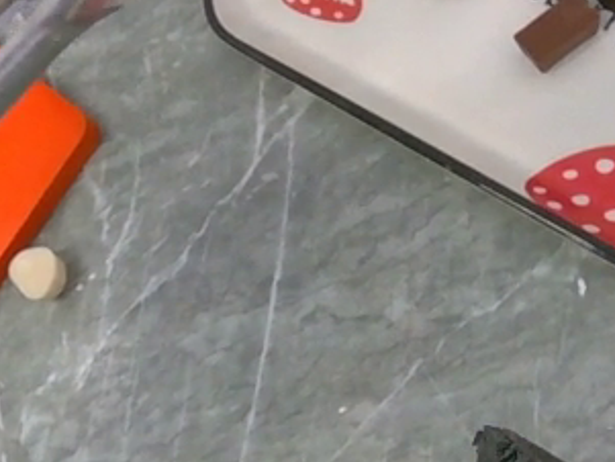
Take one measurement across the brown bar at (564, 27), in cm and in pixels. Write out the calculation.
Real size ≈ 3.7 cm
Opposite edges: (527, 57), (591, 6)
Size in the image = √((591 − 527)² + (57 − 6)²) = 82 px
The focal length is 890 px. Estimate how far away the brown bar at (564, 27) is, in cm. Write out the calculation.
Depth = focal length × real size / size in the image = 890 × 3.7 / 82 = 40.2 cm
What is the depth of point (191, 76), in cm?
52.7
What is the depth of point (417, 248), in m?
0.453
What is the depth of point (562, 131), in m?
0.431
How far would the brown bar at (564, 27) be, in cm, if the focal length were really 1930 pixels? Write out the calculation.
Depth = focal length × real size / size in the image = 1930 × 3.7 / 82 = 87.1 cm
